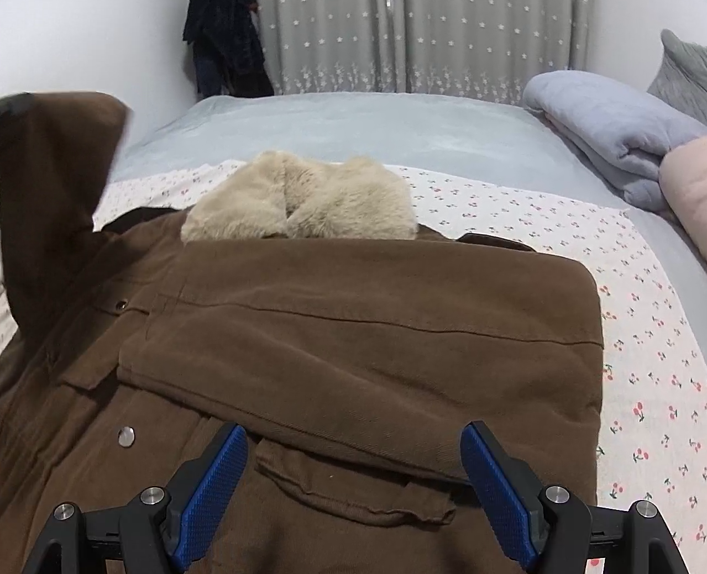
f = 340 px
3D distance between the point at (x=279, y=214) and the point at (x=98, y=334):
21.4 centimetres.
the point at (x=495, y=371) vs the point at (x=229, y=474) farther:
The point at (x=495, y=371).
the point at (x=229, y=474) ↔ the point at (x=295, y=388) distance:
10.9 centimetres.
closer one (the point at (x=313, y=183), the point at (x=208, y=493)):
The point at (x=208, y=493).
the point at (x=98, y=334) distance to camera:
24.3 centimetres.
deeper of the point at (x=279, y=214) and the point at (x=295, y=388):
The point at (x=279, y=214).
